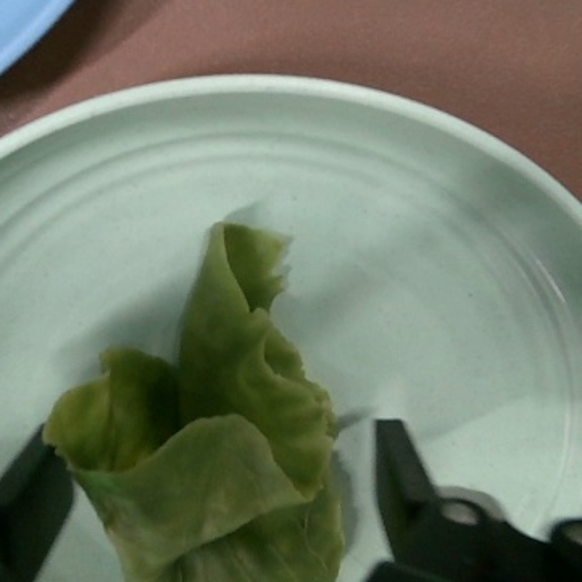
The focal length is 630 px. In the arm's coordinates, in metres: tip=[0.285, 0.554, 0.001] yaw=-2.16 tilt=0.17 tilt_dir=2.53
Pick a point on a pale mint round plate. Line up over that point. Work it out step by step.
Pale mint round plate: at (460, 303)
Where the gripper would land: (223, 437)
Gap right in the image: about 0.058 m
Gap up in the image: about 0.040 m
Image right, in the arm's axes = (cos(yaw), sin(yaw)) = (cos(-2.16), sin(-2.16)) = (-0.556, -0.831)
Image up, in the arm's axes = (-sin(yaw), cos(yaw)) = (0.831, -0.556)
Move = gap right * image right + gap up * image up = 0.058 * (-0.556, -0.831) + 0.040 * (0.831, -0.556) = (0.001, -0.070) m
Goal = tip + move = (0.285, 0.554) + (0.001, -0.070) = (0.286, 0.484) m
Length of the move = sqrt(0.001^2 + (-0.070)^2) = 0.070 m
Lined up before moving (within 0.02 m)? 0.070 >= 0.02, so no
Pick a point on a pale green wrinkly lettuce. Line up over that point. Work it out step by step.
Pale green wrinkly lettuce: at (199, 458)
Where the gripper would land: (223, 437)
Gap right in the image: about -0.003 m
Gap up in the image: about 0.020 m (as if seen from straight overhead; perspective puts the point's pixel below the landing spot)
Image right, in the arm's axes = (cos(yaw), sin(yaw)) = (cos(-2.16), sin(-2.16)) = (-0.556, -0.831)
Image up, in the arm's axes = (-sin(yaw), cos(yaw)) = (0.831, -0.556)
Move = gap right * image right + gap up * image up = -0.003 * (-0.556, -0.831) + 0.020 * (0.831, -0.556) = (0.018, -0.009) m
Goal = tip + move = (0.285, 0.554) + (0.018, -0.009) = (0.303, 0.545) m
Length of the move = sqrt(0.018^2 + (-0.009)^2) = 0.02012 m
Lined up before moving (within 0.02 m)? 0.02012 >= 0.02, so no
